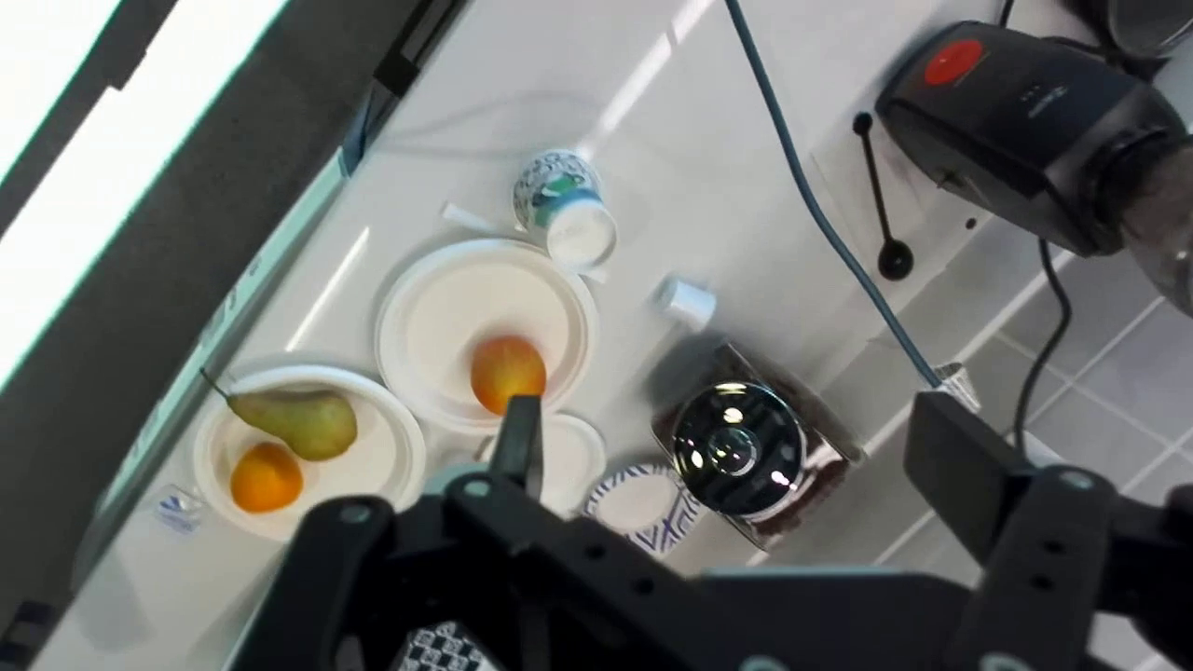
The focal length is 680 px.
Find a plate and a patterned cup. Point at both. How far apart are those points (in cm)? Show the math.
Plate: pixel (447, 312), depth ≈ 68.7 cm
Patterned cup: pixel (566, 207), depth ≈ 54.6 cm
Difference across the image ≈ 14.8 cm
Depth difference = 68.7 − 54.6 = 14.1 cm
Distance = √(difference across the image² + depth difference²) = √(14.8² + 14.1²) = 20.4 cm
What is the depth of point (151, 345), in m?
1.53
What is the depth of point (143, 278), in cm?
144.6
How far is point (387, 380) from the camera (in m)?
0.69
